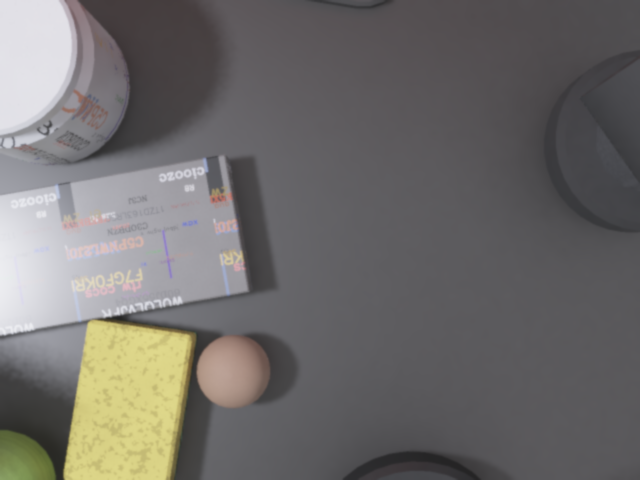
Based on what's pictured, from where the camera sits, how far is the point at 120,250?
0.510 meters

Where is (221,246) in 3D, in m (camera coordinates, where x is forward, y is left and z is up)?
(0.511, 0.054, -0.004)

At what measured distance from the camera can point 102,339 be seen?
50.7 centimetres

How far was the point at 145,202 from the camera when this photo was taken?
511mm

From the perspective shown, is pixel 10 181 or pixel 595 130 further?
pixel 10 181

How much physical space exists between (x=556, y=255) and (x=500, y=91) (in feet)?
0.325

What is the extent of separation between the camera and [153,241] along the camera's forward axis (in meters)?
0.511

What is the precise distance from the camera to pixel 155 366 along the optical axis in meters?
0.507

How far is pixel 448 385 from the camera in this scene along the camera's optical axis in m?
0.535

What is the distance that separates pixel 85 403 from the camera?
0.506m

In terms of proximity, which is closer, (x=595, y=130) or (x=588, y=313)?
(x=595, y=130)

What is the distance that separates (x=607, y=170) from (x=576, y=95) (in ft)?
0.143

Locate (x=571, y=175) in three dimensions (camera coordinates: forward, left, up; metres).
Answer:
(0.503, -0.135, 0.035)

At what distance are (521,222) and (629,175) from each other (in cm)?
7.5

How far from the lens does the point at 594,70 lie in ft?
1.659

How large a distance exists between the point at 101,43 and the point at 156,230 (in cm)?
10.4

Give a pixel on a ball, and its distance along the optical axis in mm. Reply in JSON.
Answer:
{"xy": [233, 371], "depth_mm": 496}

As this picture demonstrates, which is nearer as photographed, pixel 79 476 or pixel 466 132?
pixel 79 476
